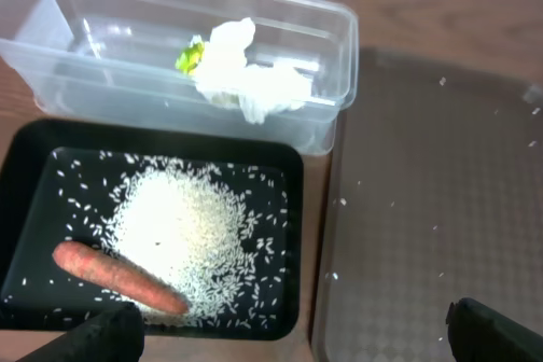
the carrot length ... 12.5 centimetres
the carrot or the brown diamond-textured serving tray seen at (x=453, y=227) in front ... The carrot
